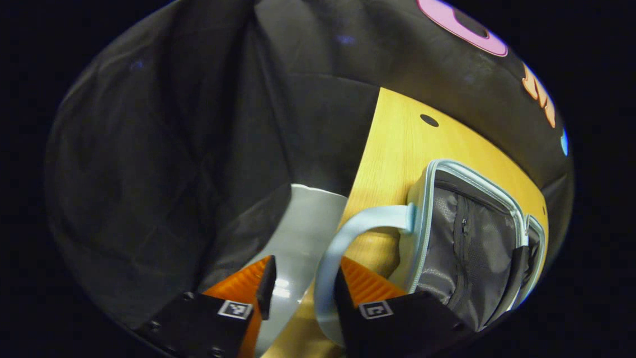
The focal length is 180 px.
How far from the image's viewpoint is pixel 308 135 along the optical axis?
1.994 feet

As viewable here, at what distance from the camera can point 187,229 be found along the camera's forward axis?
357 mm

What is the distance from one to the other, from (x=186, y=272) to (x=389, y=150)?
632mm

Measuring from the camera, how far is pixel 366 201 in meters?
0.208

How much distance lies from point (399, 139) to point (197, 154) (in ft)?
1.410

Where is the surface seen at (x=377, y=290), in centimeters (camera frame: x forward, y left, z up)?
(8.0, -3.6, -7.1)

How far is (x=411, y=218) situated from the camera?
0.143 meters

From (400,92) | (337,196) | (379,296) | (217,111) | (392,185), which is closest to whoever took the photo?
(379,296)

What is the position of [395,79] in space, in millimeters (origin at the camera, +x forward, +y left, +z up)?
(394, -221, 318)

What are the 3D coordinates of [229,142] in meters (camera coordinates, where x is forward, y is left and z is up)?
(0.439, 0.240, 0.115)

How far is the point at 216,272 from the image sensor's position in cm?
47.9

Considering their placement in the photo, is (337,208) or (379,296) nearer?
(379,296)

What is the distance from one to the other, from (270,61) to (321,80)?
0.527ft

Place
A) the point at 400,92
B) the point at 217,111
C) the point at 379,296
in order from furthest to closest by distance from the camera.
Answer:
the point at 400,92, the point at 217,111, the point at 379,296

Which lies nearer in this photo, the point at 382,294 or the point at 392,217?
the point at 382,294

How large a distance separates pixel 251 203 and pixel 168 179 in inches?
14.56

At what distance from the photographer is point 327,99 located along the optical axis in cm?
49.9

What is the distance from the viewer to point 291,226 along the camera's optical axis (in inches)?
28.39

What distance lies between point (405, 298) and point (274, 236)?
0.694 m

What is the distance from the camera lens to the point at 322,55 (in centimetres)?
38.2

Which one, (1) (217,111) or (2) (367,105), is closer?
(1) (217,111)

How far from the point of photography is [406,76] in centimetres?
37.1

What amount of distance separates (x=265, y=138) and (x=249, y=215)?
329mm
